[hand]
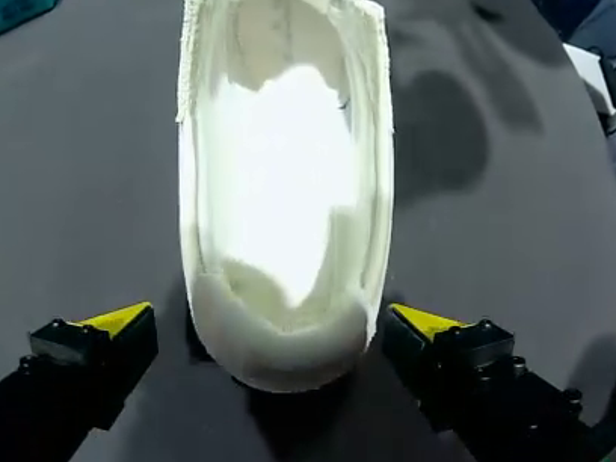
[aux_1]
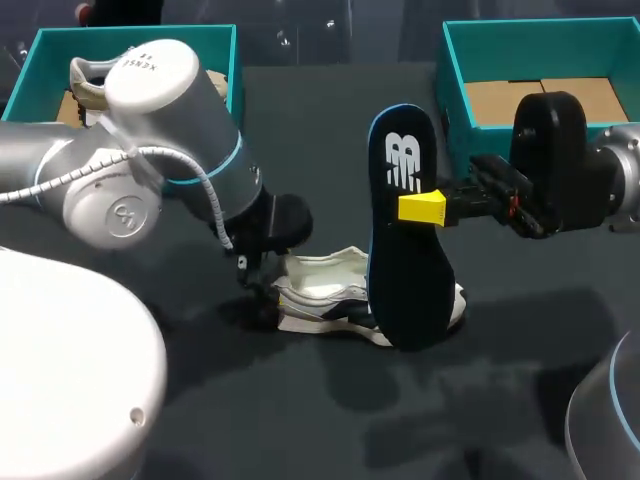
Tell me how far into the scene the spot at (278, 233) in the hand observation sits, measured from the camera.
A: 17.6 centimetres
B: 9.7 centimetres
A

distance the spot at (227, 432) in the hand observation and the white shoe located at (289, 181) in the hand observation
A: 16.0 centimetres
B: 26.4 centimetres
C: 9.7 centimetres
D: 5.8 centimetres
A

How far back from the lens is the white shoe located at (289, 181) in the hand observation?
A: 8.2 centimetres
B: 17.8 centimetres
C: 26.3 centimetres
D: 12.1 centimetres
B

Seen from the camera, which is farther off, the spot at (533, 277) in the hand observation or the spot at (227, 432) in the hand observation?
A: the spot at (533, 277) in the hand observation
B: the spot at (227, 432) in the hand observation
A

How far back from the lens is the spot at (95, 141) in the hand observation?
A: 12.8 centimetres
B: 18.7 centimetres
B

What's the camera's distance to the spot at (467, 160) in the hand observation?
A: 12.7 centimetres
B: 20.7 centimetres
B

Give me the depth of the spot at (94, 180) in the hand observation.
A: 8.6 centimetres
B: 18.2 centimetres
B

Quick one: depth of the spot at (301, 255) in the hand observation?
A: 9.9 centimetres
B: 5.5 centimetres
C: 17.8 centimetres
C

